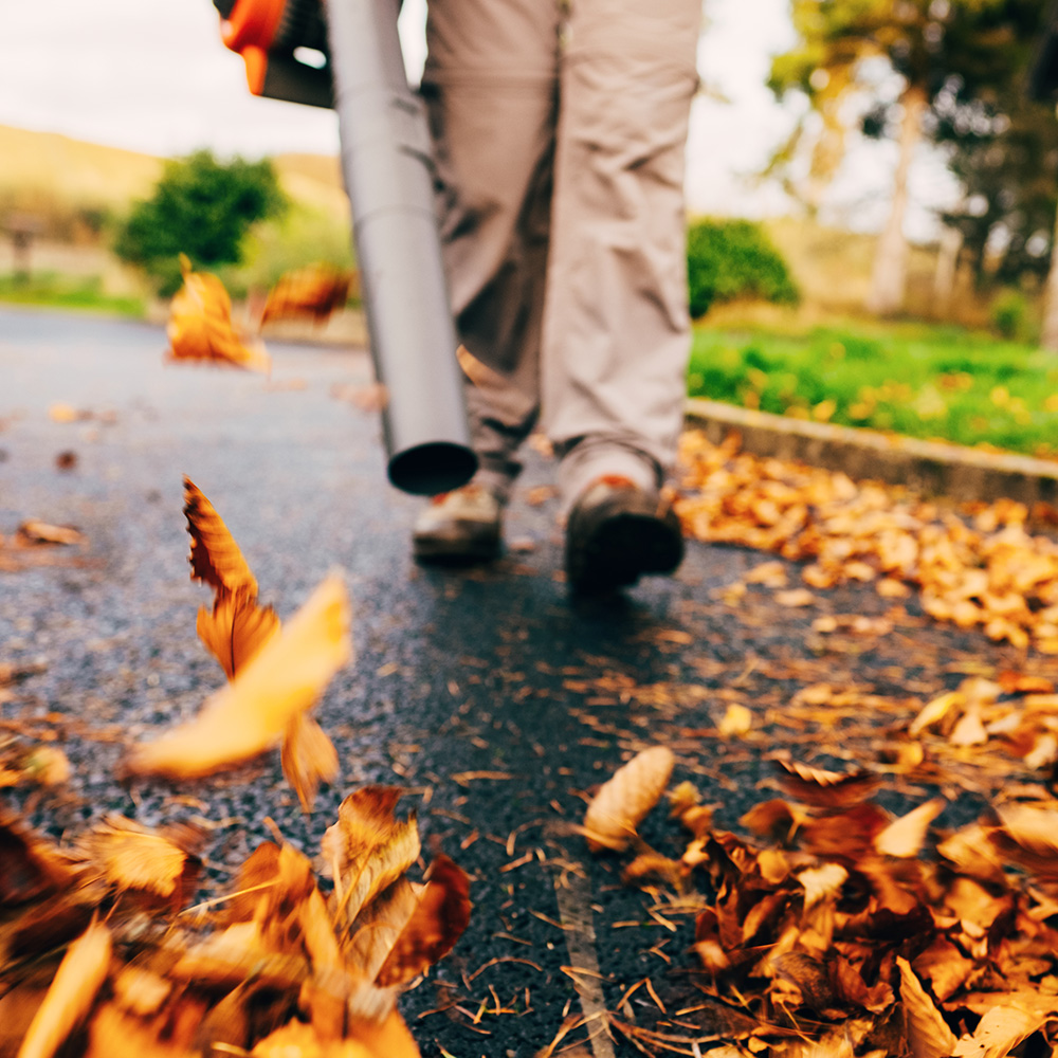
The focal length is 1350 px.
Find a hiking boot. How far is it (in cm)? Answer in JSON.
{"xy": [620, 535], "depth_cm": 131.0}
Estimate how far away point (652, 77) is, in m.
1.35
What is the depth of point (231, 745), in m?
1.06
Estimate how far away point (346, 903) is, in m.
1.08
